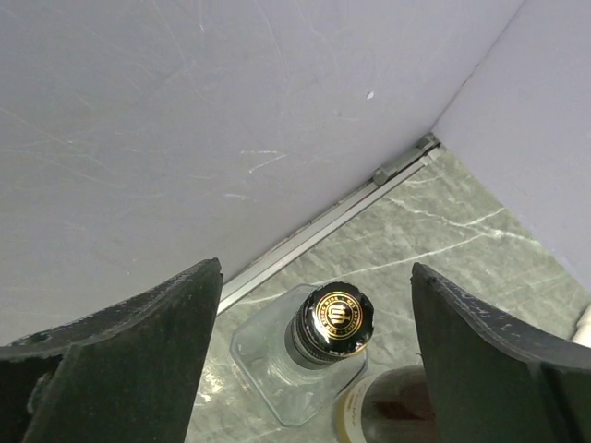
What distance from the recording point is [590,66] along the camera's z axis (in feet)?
1.246

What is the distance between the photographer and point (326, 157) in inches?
14.16

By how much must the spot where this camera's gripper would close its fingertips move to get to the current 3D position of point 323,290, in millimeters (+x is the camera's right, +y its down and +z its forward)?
(3, 8, 5)

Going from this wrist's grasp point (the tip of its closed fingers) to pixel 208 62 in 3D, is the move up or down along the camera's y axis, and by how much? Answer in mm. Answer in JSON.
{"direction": "up", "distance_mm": 85}

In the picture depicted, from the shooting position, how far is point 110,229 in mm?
222

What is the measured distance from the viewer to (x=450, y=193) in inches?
20.93

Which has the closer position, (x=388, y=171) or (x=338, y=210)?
(x=338, y=210)

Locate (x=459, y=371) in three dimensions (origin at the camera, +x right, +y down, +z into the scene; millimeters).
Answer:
(38, 35, 90)

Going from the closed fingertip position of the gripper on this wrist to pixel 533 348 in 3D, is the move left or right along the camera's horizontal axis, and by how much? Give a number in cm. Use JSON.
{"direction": "right", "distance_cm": 3.5}

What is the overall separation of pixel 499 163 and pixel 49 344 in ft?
1.831

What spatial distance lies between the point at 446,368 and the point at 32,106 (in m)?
0.149

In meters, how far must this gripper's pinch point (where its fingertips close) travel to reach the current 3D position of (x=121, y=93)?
0.098

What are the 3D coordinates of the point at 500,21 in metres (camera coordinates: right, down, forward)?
(0.211, -0.207, 0.392)

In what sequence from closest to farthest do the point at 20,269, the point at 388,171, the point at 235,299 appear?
the point at 20,269, the point at 235,299, the point at 388,171

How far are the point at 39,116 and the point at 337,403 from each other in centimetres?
35.4

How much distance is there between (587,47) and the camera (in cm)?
37.4

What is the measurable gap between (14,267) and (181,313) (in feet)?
0.415

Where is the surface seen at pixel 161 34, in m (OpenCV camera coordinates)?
(-0.047, -0.066, 0.145)

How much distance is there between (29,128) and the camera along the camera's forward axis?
0.463 ft

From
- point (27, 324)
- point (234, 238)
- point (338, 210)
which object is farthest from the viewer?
point (338, 210)

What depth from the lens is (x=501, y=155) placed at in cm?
51.0

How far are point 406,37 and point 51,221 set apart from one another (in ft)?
0.801

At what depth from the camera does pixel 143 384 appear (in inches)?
3.62

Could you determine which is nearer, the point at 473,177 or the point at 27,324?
the point at 27,324

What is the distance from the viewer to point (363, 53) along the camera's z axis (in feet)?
0.827

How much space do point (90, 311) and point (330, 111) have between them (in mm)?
218

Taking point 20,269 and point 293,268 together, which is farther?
point 293,268
